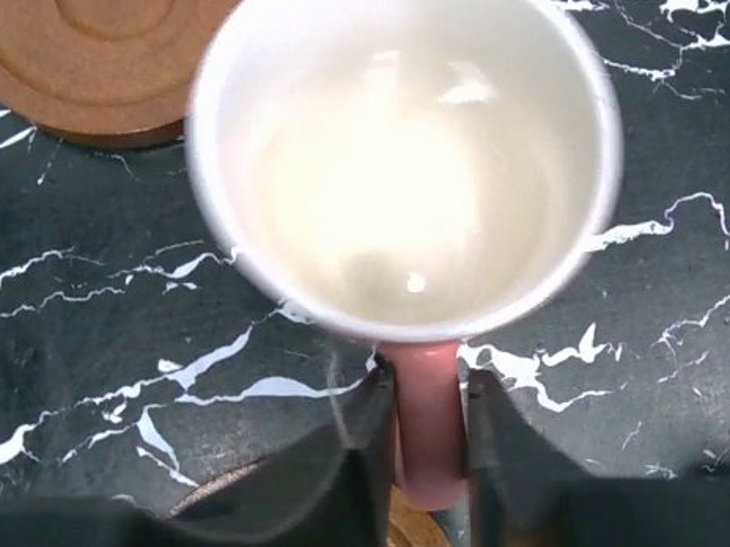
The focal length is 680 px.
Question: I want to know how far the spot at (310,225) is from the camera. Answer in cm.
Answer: 15 centimetres

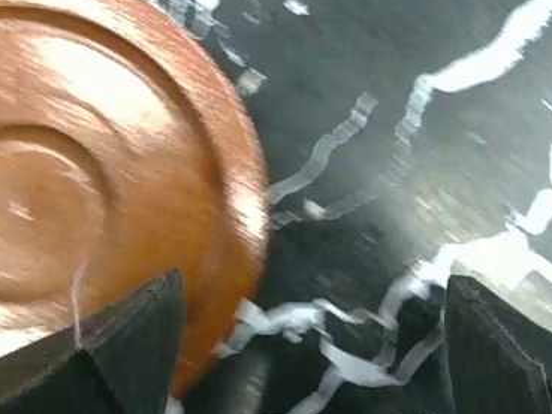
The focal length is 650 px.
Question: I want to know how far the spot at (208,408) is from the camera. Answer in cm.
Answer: 17 centimetres

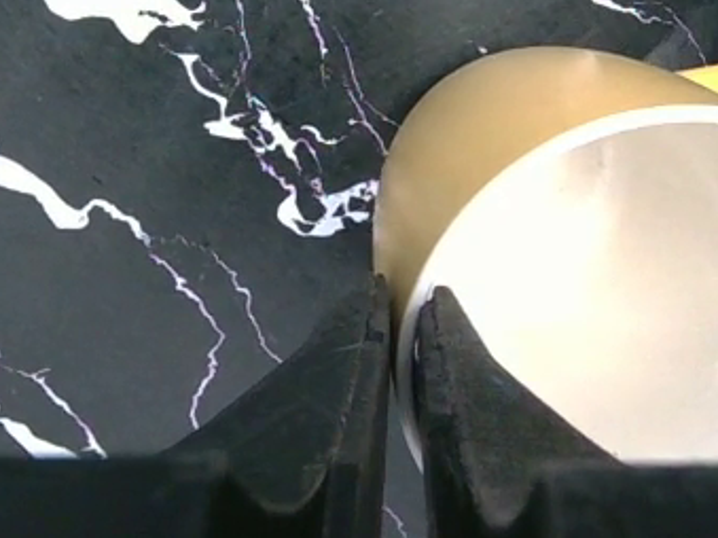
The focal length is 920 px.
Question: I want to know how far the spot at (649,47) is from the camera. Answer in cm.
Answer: 23 centimetres

